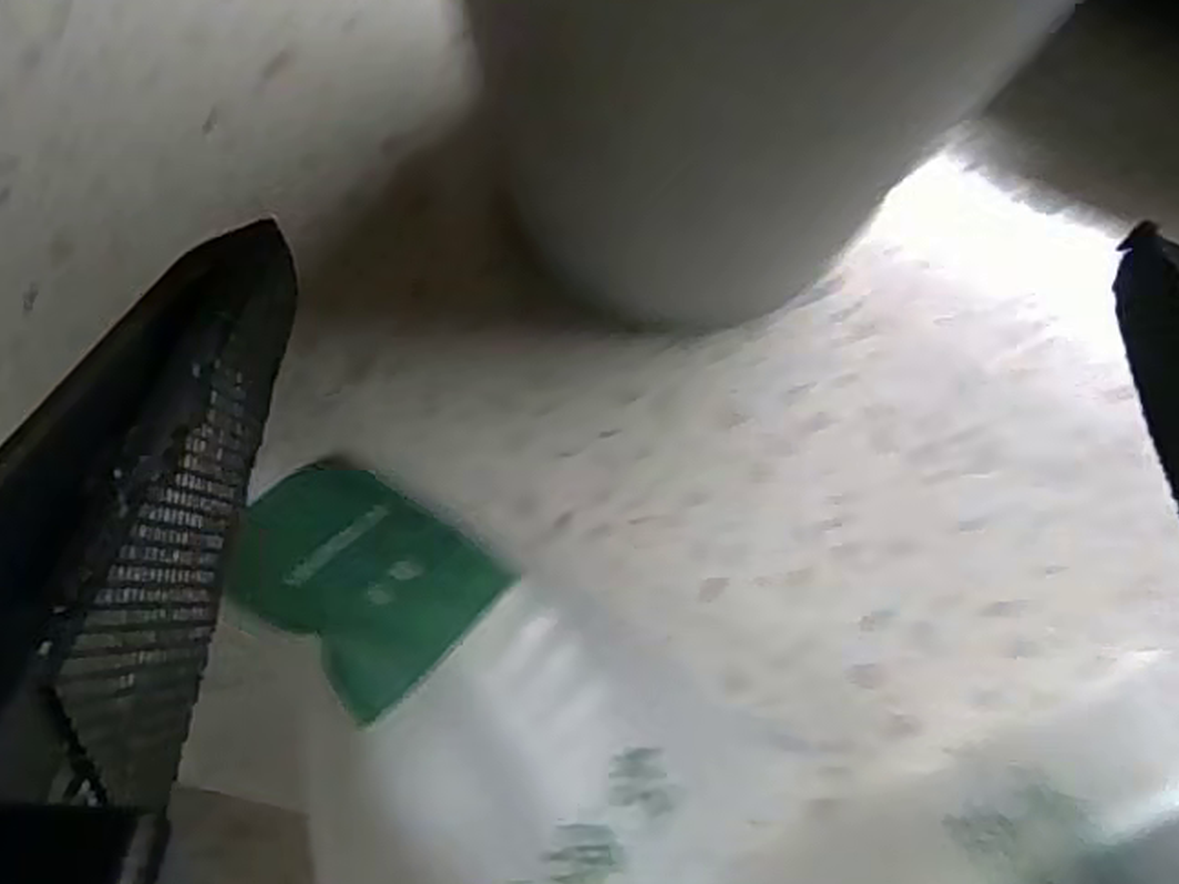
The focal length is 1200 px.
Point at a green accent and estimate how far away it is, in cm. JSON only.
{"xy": [354, 567], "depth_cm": 13.3}
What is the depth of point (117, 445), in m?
0.083
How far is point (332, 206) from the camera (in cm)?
18.7
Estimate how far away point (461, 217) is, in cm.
18.8
